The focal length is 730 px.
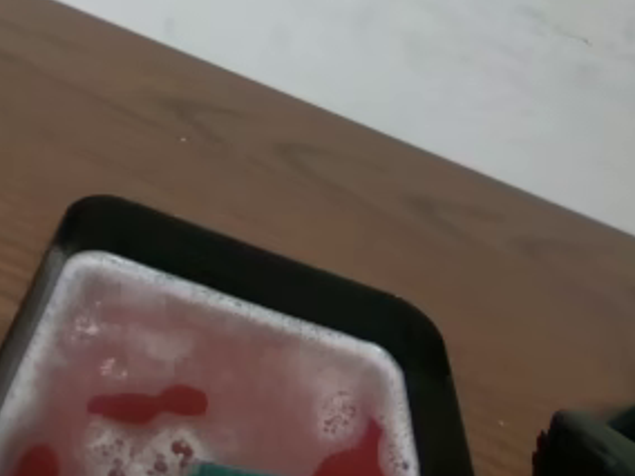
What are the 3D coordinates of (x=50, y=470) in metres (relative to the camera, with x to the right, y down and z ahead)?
(-0.092, 0.080, 0.248)

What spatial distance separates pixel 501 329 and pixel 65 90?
31.2 cm

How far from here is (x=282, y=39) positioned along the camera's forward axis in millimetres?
562

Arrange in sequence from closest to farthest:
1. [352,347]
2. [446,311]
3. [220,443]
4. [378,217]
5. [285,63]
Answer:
[220,443] < [352,347] < [446,311] < [378,217] < [285,63]

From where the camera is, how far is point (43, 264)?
30.0 cm

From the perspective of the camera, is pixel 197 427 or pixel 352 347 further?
pixel 352 347

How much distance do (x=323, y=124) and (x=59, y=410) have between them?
1.178 feet

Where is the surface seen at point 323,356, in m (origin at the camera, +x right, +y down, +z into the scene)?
(0.002, 0.056, 0.355)

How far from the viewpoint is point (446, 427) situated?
331 mm

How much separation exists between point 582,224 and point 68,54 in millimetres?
448

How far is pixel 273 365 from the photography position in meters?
0.336

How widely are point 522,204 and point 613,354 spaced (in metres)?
0.164

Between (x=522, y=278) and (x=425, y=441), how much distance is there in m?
0.220

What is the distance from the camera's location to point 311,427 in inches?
12.59

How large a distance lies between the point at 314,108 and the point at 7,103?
255 millimetres

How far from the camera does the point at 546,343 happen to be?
47.3 cm

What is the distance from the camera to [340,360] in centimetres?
35.8

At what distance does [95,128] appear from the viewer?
0.434 metres

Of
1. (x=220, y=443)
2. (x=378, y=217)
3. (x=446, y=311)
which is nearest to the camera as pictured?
(x=220, y=443)

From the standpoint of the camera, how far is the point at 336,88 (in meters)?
0.588

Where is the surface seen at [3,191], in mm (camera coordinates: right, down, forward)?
(-160, -24, 355)

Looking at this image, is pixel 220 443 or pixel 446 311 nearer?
pixel 220 443

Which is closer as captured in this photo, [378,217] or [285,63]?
[378,217]
